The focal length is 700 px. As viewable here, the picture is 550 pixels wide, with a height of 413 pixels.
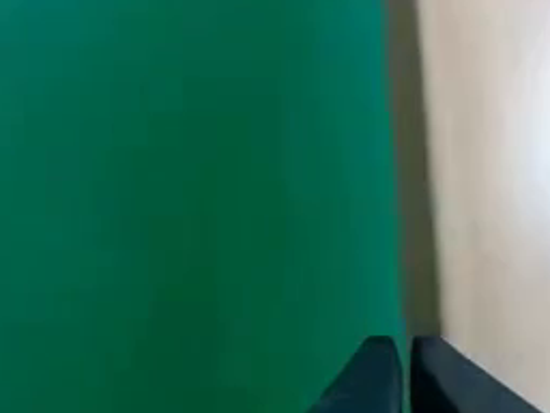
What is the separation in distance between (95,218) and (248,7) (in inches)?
4.67

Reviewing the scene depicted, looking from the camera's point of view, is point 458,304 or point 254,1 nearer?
point 458,304

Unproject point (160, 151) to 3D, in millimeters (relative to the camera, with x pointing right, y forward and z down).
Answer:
(-42, 272, -20)

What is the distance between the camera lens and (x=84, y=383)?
233 mm

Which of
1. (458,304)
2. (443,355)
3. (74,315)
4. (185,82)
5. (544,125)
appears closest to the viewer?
(443,355)

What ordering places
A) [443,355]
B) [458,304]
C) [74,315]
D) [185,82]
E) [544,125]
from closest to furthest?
1. [443,355]
2. [458,304]
3. [544,125]
4. [74,315]
5. [185,82]

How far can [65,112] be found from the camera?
26.3cm

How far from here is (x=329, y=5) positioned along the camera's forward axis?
33.3 centimetres

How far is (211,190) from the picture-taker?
27.6 cm

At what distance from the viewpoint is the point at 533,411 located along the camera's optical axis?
0.075m

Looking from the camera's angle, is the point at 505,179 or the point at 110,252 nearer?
the point at 505,179

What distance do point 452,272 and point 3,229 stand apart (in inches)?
6.58

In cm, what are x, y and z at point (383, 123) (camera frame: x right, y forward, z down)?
(5.1, 32.4, -3.8)

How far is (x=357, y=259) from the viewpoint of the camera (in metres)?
0.293

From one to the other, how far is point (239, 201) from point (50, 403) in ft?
0.331

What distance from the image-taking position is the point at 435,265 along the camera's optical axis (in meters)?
0.124

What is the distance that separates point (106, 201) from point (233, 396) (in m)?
0.083

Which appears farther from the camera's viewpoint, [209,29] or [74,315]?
[209,29]

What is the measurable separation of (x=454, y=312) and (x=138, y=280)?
0.154 m

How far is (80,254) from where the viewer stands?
0.247 meters

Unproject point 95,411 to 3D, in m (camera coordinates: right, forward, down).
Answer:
(-0.058, 0.232, 0.067)

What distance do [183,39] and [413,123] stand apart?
0.175 metres

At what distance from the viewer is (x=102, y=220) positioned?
0.255 metres
